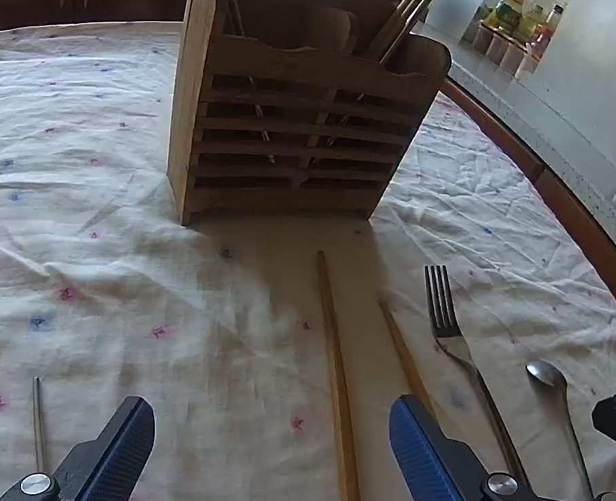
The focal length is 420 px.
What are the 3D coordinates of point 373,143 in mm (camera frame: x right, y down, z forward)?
(42, -69, 263)

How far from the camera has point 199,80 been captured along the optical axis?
19.0cm

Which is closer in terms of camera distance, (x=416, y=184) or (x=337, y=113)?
(x=337, y=113)

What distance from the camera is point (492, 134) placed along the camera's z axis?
63.1 cm

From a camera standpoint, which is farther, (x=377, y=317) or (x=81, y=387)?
(x=377, y=317)

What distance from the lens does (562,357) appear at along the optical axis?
0.909 feet

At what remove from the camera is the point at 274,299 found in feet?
0.741

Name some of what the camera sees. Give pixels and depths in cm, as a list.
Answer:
- thin metal chopstick (39, 425): 13.4 cm
- slatted wooden utensil holder (302, 132): 23.2 cm
- flower-print tablecloth (17, 187): 22.0 cm

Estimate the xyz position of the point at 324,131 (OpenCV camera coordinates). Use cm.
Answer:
(1.0, -6.9, 23.7)

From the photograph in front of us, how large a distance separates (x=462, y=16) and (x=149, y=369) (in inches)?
44.48

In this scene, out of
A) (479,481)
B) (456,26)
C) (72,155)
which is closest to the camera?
(479,481)

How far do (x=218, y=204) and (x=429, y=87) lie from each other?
0.150 meters

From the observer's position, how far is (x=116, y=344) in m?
0.174

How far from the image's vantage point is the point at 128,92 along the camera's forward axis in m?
0.342

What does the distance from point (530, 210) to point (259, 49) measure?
0.377 meters

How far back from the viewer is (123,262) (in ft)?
0.684

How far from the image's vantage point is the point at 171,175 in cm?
26.4

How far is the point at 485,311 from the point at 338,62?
0.196 metres
